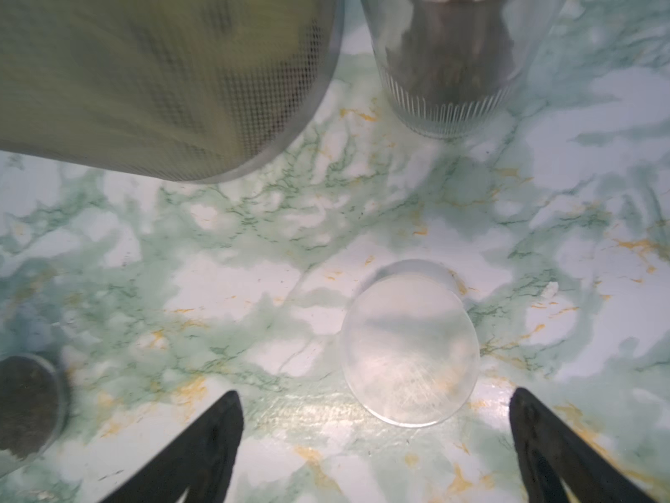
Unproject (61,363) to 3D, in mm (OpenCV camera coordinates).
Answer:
(-212, 81, 249)

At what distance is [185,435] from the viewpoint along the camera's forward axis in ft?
0.275

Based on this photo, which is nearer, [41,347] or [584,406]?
[584,406]

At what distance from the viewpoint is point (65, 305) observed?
0.247 metres

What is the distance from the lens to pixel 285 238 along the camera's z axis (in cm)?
19.6

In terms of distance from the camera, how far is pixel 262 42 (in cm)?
13.8

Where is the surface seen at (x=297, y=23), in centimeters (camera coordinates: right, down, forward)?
(-1.9, -11.0, 14.6)

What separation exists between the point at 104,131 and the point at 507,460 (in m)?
0.263

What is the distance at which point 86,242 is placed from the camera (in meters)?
0.241

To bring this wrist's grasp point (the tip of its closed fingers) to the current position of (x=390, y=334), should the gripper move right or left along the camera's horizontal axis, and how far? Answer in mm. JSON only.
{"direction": "right", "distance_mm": 24}

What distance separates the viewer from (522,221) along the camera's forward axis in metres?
0.155

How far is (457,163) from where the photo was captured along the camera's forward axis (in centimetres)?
16.4

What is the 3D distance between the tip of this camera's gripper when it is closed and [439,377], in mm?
94

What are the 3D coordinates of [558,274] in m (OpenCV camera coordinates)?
(0.130, 0.013, 0.150)

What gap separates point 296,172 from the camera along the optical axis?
0.192m

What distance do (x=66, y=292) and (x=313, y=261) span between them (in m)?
0.205

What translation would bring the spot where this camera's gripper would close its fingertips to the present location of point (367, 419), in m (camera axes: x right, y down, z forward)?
(0.010, 0.052, 0.087)

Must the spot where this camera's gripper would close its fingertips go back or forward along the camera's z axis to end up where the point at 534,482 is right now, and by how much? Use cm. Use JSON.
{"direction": "back", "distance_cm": 2.2}

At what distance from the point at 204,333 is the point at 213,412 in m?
0.136

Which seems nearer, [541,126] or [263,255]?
[541,126]

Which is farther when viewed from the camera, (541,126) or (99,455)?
(99,455)

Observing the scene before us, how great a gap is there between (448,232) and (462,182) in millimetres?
30

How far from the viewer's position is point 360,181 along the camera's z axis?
181 millimetres

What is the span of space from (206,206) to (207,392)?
0.406ft

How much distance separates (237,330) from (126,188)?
0.434 feet
